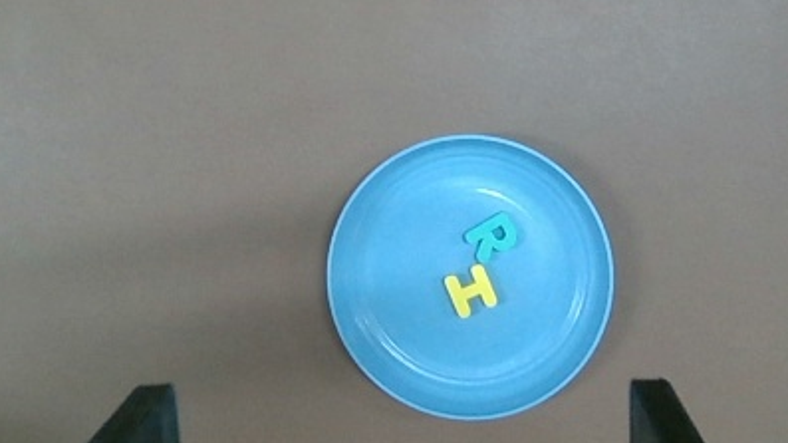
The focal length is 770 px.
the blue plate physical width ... 7.7 in
